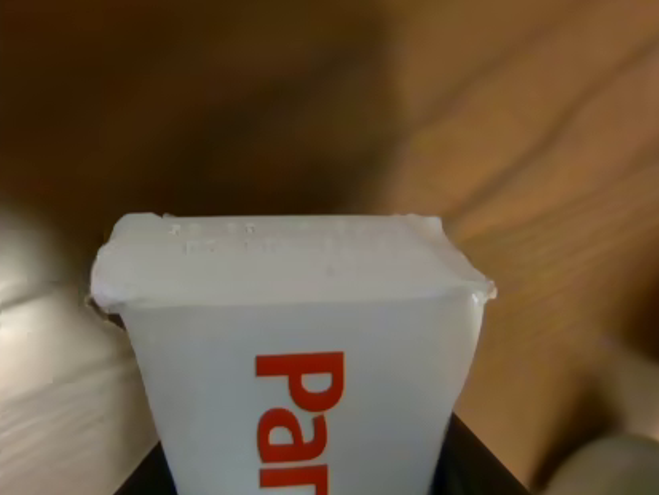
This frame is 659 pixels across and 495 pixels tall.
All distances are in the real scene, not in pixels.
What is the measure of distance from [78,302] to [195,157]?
0.04 metres

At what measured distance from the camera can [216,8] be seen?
0.08 m

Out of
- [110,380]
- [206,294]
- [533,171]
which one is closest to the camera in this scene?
[206,294]

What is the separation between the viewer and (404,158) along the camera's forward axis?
0.11 meters

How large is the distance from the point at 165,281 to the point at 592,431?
197mm

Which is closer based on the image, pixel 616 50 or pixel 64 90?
pixel 64 90

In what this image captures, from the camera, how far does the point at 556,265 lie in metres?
0.14

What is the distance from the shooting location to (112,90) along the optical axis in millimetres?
79

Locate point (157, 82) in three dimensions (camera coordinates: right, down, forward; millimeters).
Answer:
(-27, -26, 81)

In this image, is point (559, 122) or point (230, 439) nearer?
point (230, 439)

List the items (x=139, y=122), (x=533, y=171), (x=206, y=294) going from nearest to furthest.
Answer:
1. (x=206, y=294)
2. (x=139, y=122)
3. (x=533, y=171)

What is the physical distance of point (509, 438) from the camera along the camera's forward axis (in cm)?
17.9

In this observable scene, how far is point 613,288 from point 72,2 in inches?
6.21

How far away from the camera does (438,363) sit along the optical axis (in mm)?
65

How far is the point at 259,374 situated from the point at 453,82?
0.232 feet

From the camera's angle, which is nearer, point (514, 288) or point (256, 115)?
point (256, 115)

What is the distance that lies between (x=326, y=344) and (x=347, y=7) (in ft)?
0.19

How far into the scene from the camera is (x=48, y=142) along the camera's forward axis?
7.8cm

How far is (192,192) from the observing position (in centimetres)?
9.2

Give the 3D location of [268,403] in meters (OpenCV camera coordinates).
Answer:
(-0.008, 0.019, 0.063)

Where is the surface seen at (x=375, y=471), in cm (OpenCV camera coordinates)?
(0.6, 3.0, 6.9)

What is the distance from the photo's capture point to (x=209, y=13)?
79 millimetres

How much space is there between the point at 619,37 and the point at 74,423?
142 mm
